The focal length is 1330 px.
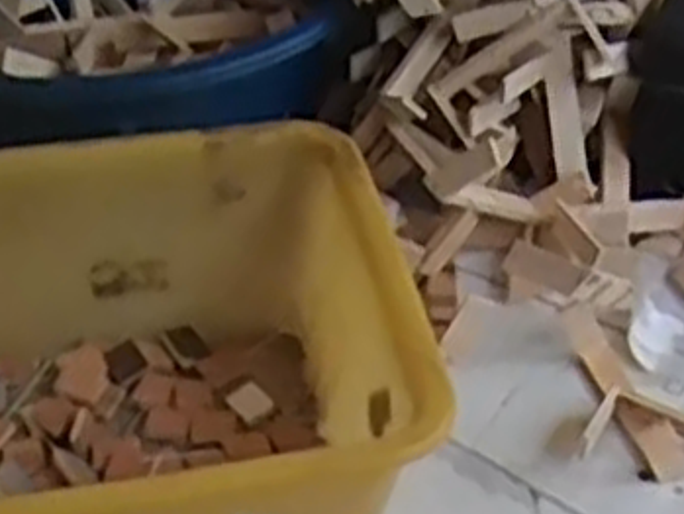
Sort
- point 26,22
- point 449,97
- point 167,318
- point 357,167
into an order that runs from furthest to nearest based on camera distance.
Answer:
point 26,22, point 449,97, point 167,318, point 357,167

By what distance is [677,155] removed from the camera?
847 mm

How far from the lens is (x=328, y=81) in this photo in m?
0.903

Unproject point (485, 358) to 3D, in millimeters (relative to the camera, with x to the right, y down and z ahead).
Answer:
(83, 59, 772)

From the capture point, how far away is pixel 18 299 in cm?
75.3

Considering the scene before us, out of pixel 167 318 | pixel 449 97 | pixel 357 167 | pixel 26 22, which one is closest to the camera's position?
pixel 357 167

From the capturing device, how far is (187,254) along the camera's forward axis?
76.1cm

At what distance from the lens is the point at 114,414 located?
2.363 ft

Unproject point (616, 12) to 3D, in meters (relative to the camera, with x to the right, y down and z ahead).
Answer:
(0.171, -0.152, 0.823)

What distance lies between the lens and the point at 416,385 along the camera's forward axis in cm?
58.6

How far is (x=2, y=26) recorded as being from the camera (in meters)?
0.941

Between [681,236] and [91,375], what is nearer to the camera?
[91,375]

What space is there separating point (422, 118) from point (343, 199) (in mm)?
129

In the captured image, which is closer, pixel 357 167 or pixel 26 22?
pixel 357 167

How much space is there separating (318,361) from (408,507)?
0.336 ft

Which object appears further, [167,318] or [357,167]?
[167,318]

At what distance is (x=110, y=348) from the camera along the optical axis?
761 millimetres

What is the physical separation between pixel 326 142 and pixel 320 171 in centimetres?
1.6

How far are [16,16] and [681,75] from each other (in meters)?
0.459

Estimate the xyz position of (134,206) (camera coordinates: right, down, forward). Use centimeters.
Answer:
(-11.5, -2.8, 74.4)

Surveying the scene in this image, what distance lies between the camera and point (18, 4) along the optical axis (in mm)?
945

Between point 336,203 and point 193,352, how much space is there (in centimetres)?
12.2

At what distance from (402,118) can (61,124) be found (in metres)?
0.210
